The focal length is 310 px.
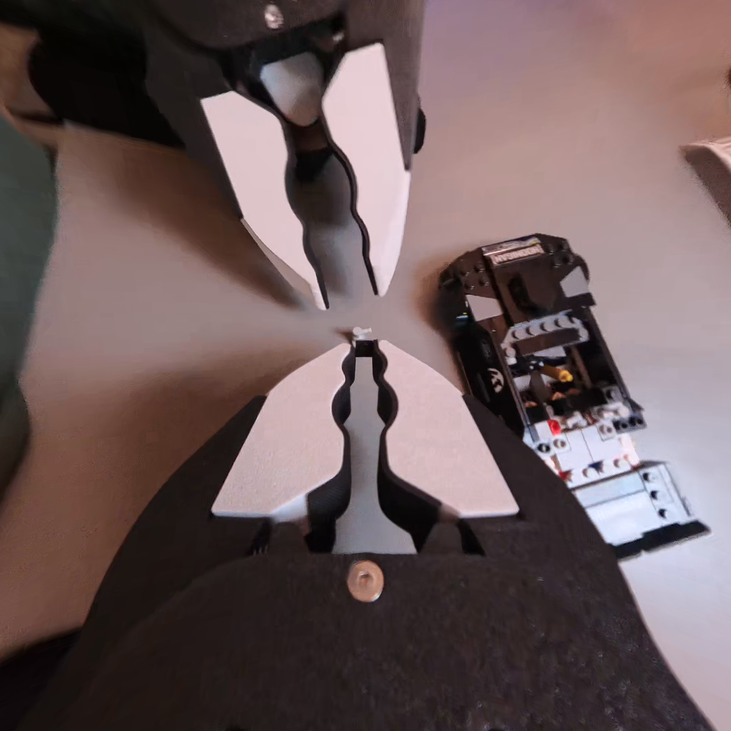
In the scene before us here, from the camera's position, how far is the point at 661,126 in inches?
8.59

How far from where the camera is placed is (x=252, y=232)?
0.14m

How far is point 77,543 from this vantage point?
159 millimetres

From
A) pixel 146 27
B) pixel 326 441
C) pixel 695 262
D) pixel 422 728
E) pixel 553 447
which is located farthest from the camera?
pixel 695 262

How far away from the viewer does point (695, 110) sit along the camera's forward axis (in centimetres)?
22.1

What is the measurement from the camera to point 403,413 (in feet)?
0.29

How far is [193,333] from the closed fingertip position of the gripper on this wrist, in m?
0.11

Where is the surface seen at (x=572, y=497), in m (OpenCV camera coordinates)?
(0.045, 0.029, 0.066)

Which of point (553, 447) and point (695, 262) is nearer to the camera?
point (553, 447)

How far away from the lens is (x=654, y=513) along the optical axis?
13.9 cm

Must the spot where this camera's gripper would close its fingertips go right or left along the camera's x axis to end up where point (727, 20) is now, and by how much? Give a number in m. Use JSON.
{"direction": "right", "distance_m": 0.284}

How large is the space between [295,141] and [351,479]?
0.19m

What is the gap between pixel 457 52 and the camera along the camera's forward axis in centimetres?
23.4

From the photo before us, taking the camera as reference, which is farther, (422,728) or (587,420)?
(587,420)

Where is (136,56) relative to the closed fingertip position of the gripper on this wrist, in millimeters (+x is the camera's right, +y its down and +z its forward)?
(-154, -200, 62)

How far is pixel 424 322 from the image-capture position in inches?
7.35

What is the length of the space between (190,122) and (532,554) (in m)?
0.17

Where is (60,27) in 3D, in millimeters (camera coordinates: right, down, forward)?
(-202, -224, 203)

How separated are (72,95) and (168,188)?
0.286ft

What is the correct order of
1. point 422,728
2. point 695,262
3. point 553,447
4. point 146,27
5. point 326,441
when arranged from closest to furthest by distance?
point 422,728 < point 326,441 < point 146,27 < point 553,447 < point 695,262

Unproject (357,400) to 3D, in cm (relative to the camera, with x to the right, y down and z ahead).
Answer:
(-0.4, 2.0, 17.6)

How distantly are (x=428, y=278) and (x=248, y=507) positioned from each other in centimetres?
16.7

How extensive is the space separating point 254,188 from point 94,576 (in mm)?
205

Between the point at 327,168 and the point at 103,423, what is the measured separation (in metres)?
0.21

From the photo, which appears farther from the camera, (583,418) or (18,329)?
(18,329)

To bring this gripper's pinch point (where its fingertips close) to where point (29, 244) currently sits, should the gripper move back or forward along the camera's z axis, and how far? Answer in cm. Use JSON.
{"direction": "forward", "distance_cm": 3.5}

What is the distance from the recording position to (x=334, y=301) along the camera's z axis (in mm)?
190
